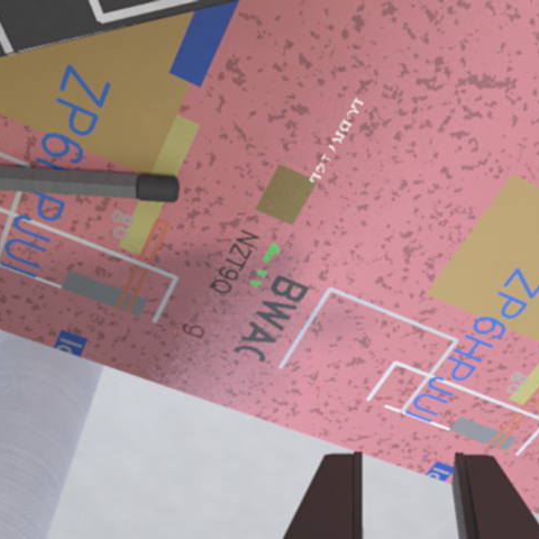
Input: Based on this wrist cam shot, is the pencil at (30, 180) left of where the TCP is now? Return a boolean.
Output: true
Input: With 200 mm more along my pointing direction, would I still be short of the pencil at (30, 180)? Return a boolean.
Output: false
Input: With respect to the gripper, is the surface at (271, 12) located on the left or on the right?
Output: left
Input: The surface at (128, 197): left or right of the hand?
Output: left
